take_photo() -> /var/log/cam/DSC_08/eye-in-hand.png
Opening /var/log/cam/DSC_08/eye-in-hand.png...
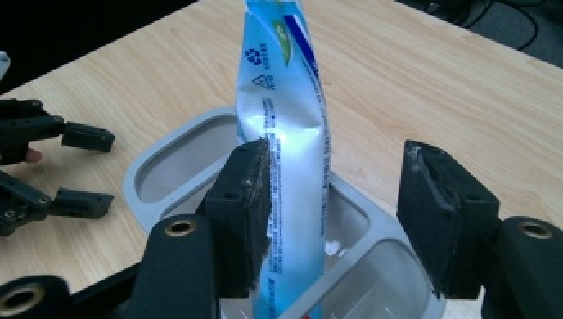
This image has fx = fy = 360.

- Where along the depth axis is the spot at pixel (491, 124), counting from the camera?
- approximately 0.303m
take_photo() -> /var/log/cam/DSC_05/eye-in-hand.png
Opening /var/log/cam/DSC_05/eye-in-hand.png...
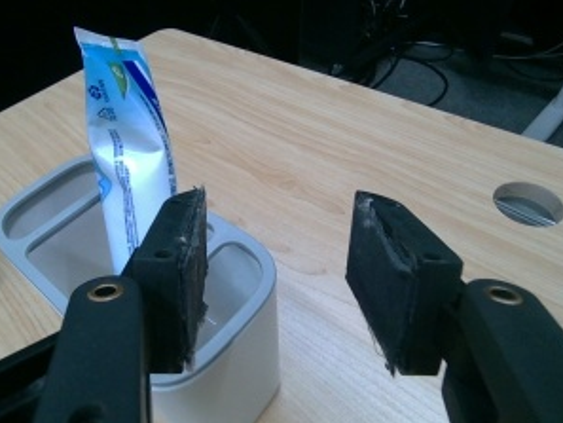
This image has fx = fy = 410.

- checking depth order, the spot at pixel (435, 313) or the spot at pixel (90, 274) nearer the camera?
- the spot at pixel (435, 313)
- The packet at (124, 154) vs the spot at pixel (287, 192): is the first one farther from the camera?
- nope
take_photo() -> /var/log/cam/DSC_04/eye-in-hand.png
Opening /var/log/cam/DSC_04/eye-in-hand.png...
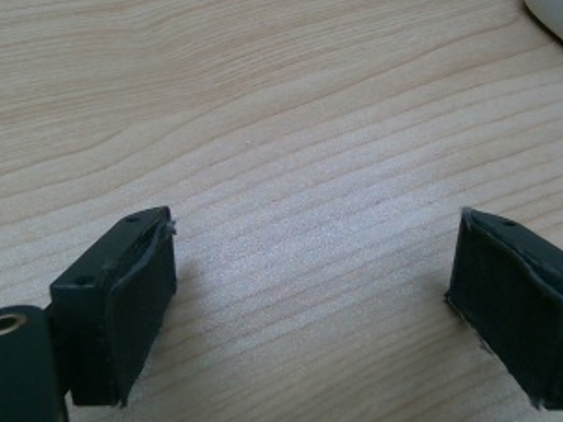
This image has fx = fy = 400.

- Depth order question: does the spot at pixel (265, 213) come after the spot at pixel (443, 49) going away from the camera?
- nope
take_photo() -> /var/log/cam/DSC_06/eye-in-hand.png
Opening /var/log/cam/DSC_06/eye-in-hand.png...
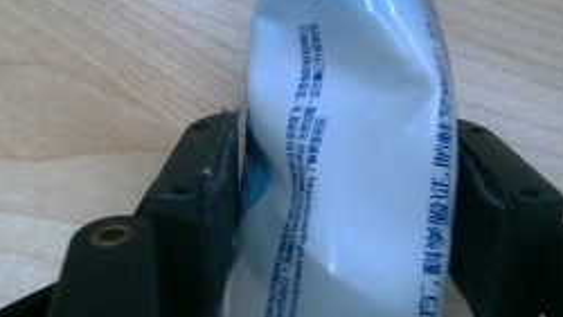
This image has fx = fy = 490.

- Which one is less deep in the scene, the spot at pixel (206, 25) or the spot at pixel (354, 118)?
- the spot at pixel (354, 118)
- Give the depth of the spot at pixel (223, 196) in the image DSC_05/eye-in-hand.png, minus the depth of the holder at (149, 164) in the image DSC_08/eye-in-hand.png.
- 0.179m
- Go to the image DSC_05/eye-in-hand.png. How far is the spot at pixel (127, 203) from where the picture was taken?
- approximately 0.187m
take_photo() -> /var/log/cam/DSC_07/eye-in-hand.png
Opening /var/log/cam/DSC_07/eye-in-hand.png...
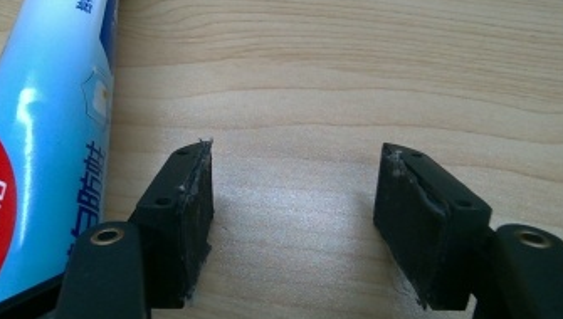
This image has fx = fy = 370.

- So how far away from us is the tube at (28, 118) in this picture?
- approximately 0.077m
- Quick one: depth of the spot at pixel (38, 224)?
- approximately 0.069m
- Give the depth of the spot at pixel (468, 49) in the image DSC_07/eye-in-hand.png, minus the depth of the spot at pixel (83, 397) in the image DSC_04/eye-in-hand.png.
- 0.084m
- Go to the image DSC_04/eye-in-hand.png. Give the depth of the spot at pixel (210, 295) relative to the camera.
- approximately 0.110m
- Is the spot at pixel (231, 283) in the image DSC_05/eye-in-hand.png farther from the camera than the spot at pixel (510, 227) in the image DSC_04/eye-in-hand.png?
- yep
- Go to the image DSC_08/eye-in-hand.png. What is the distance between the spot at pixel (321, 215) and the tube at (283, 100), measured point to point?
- approximately 0.052m
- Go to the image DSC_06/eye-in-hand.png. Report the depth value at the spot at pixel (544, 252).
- approximately 0.070m
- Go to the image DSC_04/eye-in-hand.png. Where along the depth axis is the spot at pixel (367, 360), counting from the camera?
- approximately 0.105m
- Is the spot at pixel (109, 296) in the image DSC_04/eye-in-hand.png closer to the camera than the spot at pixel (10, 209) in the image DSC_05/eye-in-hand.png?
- yep
